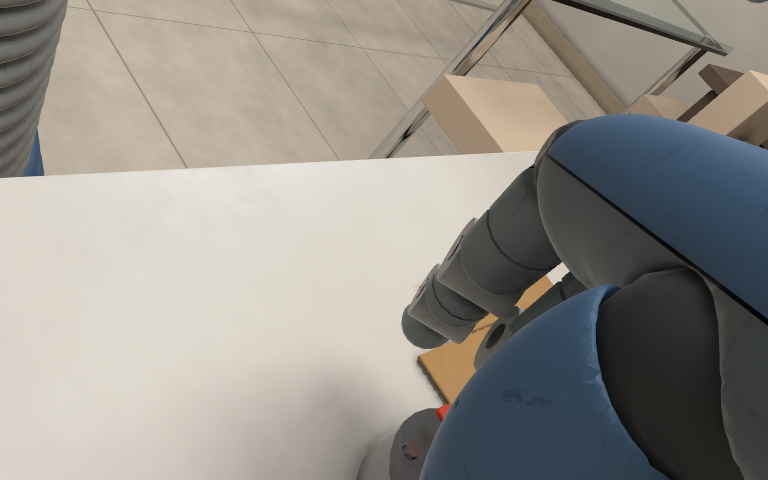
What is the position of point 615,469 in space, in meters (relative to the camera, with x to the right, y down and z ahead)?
(0.035, 0.034, 0.108)

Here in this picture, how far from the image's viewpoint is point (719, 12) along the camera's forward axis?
11.423 feet

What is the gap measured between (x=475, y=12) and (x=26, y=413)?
3.542 meters

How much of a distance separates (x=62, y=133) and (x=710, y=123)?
3.912 ft

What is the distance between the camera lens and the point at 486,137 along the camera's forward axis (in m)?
1.487

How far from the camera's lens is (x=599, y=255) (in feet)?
0.478

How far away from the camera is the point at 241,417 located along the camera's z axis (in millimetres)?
313

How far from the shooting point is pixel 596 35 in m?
3.857

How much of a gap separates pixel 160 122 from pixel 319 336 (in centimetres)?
135.6

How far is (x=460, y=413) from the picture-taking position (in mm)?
130

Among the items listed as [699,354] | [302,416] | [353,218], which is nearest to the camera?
[699,354]

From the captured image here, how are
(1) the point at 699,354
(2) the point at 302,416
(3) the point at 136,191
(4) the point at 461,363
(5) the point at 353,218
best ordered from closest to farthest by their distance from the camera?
1. (1) the point at 699,354
2. (2) the point at 302,416
3. (3) the point at 136,191
4. (4) the point at 461,363
5. (5) the point at 353,218

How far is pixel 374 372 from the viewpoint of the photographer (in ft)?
1.250

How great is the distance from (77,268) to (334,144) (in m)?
1.708

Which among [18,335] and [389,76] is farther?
[389,76]

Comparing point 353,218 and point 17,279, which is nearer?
point 17,279

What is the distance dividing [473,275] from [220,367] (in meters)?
0.135

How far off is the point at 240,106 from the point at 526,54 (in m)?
2.175

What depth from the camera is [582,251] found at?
0.156 metres

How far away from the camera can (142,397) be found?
0.953 feet

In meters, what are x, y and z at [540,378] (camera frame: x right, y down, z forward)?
(0.025, 0.022, 0.118)

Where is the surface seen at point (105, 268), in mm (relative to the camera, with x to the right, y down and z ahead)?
(-122, 12, 318)
